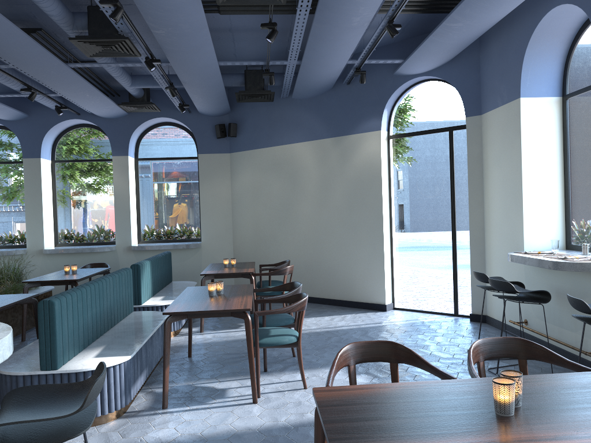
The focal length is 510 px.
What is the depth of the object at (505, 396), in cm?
184.2
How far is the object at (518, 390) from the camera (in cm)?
191.9
